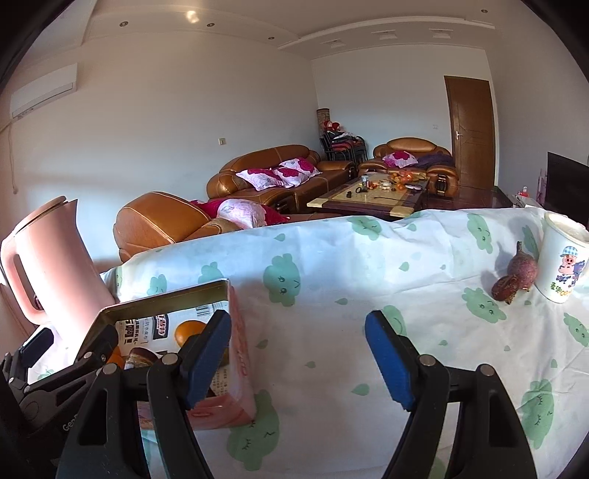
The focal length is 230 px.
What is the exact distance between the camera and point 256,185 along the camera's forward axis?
7.247 feet

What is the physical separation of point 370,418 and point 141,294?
1.115 ft

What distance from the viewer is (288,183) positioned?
2445mm

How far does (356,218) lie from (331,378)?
20.5cm

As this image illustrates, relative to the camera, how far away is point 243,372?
15.5 cm

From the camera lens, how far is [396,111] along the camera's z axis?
318.8 centimetres

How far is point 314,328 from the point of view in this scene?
22.1cm

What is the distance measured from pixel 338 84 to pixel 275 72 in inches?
53.06

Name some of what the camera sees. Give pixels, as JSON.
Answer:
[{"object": "tin", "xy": [241, 354]}, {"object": "paper cup", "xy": [560, 264]}, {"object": "reddish-purple fruit", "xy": [523, 272]}]

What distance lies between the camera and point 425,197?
6.083 ft

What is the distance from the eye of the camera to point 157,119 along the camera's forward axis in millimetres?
1723

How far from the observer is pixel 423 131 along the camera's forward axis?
10.210 feet

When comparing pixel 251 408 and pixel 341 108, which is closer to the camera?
pixel 251 408

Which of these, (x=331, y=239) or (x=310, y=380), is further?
(x=331, y=239)

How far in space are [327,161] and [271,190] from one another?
1.676m

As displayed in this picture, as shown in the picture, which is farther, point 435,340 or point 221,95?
point 221,95

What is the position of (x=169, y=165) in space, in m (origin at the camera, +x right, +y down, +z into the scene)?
(-1.353, -0.936, 2.006)

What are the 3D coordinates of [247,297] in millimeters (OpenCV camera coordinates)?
(-61, 53, 268)
